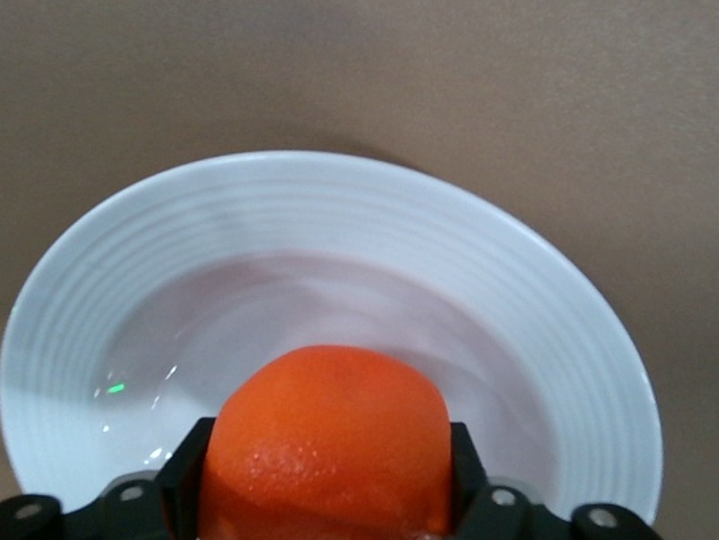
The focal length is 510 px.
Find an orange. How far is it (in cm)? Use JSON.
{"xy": [326, 452], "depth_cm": 12.3}
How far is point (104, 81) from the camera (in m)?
0.160
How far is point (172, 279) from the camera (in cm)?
15.8
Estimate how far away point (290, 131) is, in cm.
15.9
